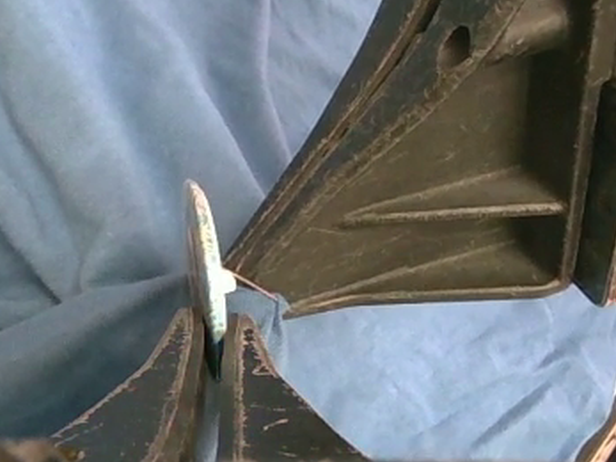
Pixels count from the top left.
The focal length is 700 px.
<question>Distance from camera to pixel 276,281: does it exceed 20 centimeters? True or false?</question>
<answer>False.</answer>
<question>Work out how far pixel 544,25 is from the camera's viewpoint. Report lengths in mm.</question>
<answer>Approximately 132 millimeters.</answer>
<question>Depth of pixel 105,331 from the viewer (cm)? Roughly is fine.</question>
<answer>Approximately 19 centimeters.</answer>
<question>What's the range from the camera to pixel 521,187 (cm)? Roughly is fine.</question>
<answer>Approximately 16 centimeters.</answer>
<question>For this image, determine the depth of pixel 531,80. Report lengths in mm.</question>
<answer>Approximately 149 millimeters.</answer>
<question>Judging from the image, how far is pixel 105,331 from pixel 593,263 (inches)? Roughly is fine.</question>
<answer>Approximately 5 inches.</answer>
